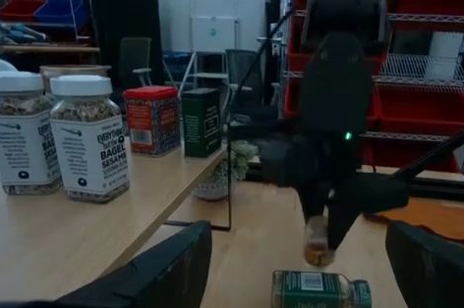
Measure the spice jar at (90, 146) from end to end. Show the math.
True span ≈ 10.8 cm
Edges: (78, 76), (101, 202)
Span in pixels = √((101 − 78)² + (202 − 76)²) = 128 px
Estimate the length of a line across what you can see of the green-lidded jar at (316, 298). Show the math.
True span ≈ 10.4 cm
Edges: (272, 296), (371, 301)
Span in pixels = √((371 − 272)² + (301 − 296)²) = 99 px
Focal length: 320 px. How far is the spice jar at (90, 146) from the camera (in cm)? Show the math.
Depth = focal length × true span / span in pixels = 320 × 10.8 / 128 = 27.0 cm
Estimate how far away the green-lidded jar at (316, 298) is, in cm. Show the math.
Depth = focal length × true span / span in pixels = 320 × 10.4 / 99 = 33.6 cm
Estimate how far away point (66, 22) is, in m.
4.07
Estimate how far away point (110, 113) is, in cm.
27.4
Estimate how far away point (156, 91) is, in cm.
38.9
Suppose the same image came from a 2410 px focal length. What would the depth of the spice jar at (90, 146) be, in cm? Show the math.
Depth = focal length × true span / span in pixels = 2410 × 10.8 / 128 = 203.3 cm
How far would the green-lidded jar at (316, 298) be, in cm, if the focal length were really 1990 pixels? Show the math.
Depth = focal length × true span / span in pixels = 1990 × 10.4 / 99 = 209.1 cm
